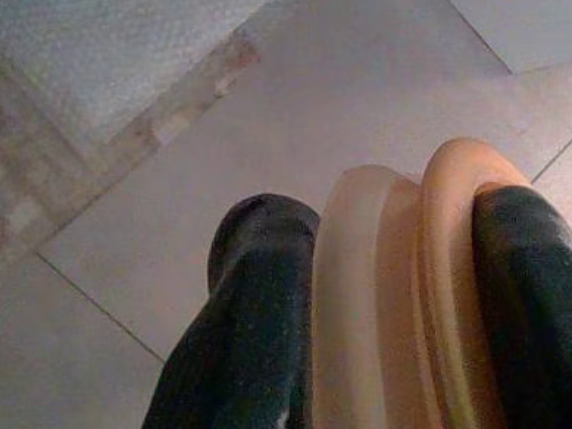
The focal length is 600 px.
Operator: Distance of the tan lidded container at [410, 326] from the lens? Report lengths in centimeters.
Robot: 6.6 centimeters.
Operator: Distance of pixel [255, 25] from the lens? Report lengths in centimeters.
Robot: 60.7 centimeters.
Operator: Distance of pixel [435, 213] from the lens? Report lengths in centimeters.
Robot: 7.8 centimeters.
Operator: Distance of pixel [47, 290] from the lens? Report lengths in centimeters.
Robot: 63.6 centimeters.
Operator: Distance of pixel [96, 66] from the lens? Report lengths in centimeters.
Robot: 59.8 centimeters.
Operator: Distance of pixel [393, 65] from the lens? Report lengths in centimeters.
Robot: 63.3 centimeters.
